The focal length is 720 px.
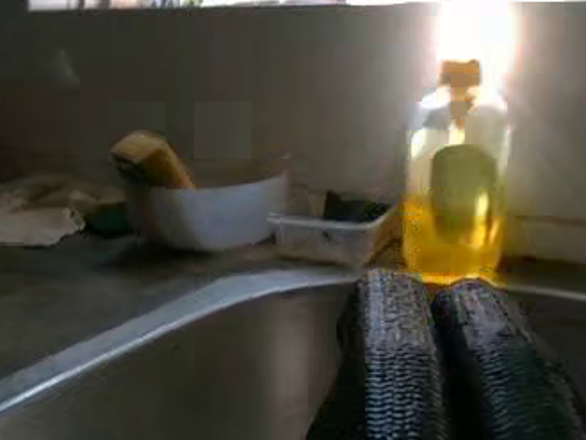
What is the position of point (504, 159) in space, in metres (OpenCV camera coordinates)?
(0.142, -0.041, 0.475)

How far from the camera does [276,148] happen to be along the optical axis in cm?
62.4

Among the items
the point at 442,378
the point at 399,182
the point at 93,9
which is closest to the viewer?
the point at 442,378

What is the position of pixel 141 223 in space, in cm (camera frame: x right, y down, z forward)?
(-11.5, 0.3, 57.0)

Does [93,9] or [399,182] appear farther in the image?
[93,9]

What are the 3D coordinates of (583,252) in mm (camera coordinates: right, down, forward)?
(207, 23, 498)

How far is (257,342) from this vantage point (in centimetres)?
46.5

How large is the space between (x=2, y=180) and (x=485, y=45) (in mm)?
566

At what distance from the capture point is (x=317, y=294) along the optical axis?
48.9 cm

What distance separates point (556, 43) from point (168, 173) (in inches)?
11.39

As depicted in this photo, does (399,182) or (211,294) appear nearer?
(211,294)

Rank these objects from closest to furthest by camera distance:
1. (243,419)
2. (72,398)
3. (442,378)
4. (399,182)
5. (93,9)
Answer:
(442,378), (72,398), (243,419), (399,182), (93,9)

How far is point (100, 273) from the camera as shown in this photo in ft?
1.719

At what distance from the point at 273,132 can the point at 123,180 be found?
13.2 cm

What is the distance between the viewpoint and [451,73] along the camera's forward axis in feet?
1.538

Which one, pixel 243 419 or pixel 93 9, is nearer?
pixel 243 419

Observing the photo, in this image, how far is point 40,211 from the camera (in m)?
0.689

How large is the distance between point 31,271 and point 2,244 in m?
0.089

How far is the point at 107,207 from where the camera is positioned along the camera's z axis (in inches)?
26.44

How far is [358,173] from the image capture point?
58.4cm

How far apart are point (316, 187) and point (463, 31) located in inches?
6.96

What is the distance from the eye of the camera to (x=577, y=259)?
50.1cm

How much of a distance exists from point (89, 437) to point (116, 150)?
0.837 feet
